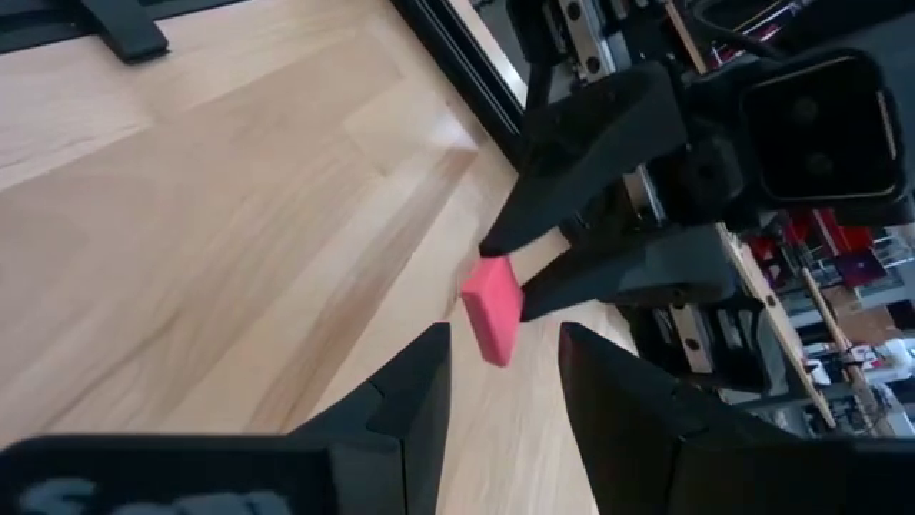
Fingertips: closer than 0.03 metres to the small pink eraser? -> yep
